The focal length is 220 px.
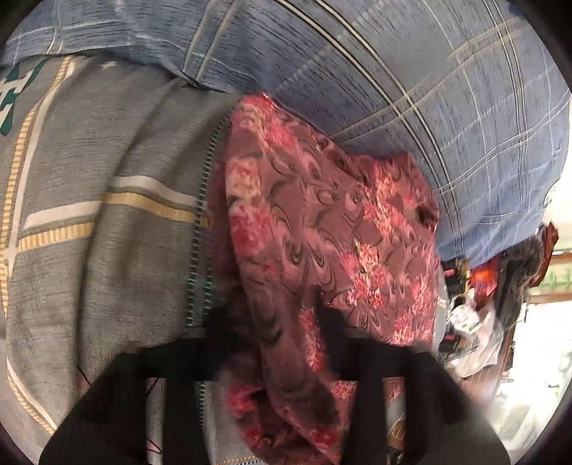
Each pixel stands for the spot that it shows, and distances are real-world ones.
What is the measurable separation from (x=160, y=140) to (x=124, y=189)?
38mm

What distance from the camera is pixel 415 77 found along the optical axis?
105 mm

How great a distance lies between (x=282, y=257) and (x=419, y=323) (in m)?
0.279

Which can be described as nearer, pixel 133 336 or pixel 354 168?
pixel 133 336

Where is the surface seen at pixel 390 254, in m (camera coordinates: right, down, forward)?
(0.118, 0.020, 0.209)

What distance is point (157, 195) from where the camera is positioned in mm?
105

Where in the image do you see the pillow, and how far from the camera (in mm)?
(429, 89), 112 mm

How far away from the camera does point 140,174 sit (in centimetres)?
10.0

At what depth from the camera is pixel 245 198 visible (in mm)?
115

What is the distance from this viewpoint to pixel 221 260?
0.121 m

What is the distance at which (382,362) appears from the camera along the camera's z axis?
0.061 metres

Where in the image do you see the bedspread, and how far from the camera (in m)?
(89, 215), 0.078 m

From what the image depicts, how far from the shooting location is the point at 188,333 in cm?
10.8

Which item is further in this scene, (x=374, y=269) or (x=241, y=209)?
(x=374, y=269)

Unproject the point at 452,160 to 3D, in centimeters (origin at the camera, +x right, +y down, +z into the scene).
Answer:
(19.1, -8.2, 17.3)

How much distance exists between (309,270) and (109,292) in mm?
116

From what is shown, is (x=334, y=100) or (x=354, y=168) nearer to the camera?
(x=334, y=100)

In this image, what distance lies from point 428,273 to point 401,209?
15.9 centimetres

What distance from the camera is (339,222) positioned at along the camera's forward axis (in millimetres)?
169

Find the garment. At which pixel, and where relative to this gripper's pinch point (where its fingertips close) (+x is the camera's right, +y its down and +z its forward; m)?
[322, 233], offset (0.032, -0.036, 0.025)
